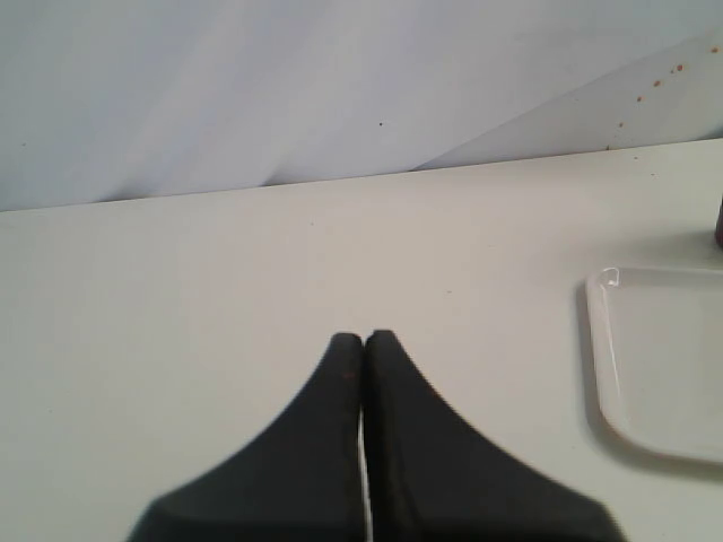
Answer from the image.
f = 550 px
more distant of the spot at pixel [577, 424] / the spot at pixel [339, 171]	spot at pixel [339, 171]
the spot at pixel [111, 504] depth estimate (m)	0.33
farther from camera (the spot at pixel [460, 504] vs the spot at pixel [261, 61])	spot at pixel [261, 61]
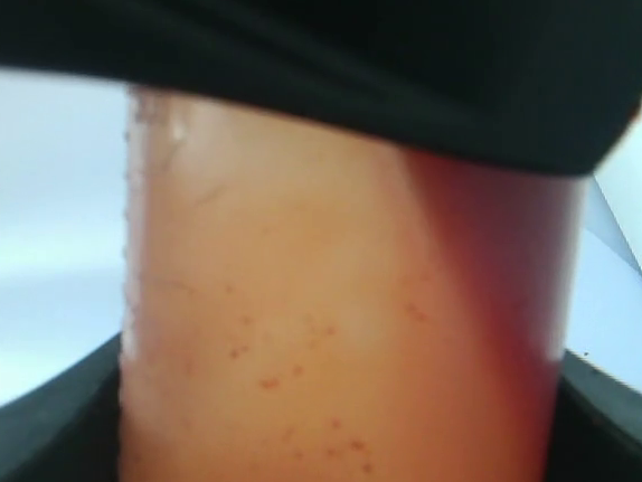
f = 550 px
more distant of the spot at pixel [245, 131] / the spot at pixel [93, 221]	spot at pixel [93, 221]
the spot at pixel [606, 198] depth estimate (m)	0.43
